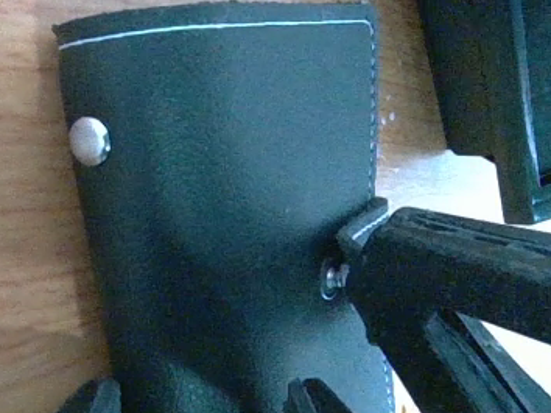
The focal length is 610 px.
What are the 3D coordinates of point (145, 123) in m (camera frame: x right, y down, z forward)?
(-0.018, -0.011, 0.082)

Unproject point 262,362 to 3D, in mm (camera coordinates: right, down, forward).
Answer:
(-2, 26, 102)

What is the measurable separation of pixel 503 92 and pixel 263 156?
108mm

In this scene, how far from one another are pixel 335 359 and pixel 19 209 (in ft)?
0.23

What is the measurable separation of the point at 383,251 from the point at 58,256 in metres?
0.05

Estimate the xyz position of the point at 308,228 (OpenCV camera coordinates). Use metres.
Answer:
(0.006, 0.004, 0.112)

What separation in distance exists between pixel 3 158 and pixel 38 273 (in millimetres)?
17

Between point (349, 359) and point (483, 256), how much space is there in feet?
0.14

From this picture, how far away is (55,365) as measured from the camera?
0.09 metres

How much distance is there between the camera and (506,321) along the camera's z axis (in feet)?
0.30

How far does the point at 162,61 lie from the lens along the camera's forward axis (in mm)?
82

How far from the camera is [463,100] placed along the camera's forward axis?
203 mm

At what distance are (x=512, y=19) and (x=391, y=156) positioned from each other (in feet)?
0.16

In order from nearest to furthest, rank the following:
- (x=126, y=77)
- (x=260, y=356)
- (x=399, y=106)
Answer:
(x=126, y=77), (x=260, y=356), (x=399, y=106)

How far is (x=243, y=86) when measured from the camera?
9.3 cm

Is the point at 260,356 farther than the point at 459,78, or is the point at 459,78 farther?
the point at 459,78

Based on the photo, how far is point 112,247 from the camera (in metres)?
0.09

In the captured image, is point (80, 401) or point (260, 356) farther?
point (260, 356)

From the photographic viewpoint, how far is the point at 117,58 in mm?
79

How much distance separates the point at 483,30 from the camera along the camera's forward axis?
0.565 ft

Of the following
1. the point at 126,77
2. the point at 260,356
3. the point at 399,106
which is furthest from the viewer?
the point at 399,106

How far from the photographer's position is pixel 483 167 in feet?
0.89

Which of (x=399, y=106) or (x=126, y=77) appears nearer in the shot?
(x=126, y=77)
